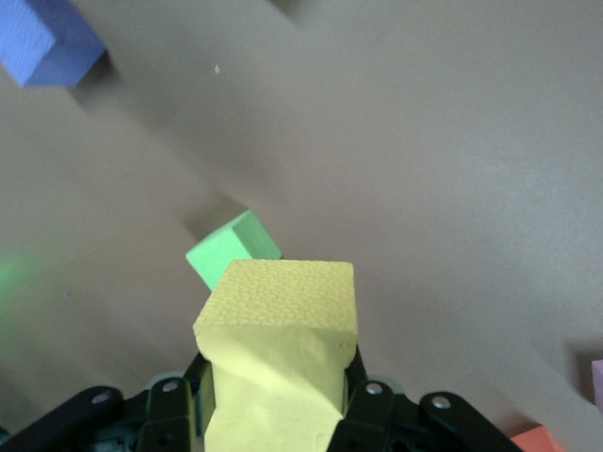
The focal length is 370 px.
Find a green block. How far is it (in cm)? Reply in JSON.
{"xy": [243, 239], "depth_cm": 34.7}
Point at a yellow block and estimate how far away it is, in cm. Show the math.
Position in the image: (277, 325)
Edges: (204, 355), (353, 355)
Size in pixels = 353 − 204 = 149 px
True size ≈ 5.4 cm
Distance from the camera = focal length × true size ÷ size in pixels = 370 × 5.4 ÷ 149 = 13.4 cm
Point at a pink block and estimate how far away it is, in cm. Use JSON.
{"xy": [541, 435], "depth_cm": 41.3}
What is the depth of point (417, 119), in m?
0.33
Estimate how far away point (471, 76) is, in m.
0.31
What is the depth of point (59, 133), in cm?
39.9
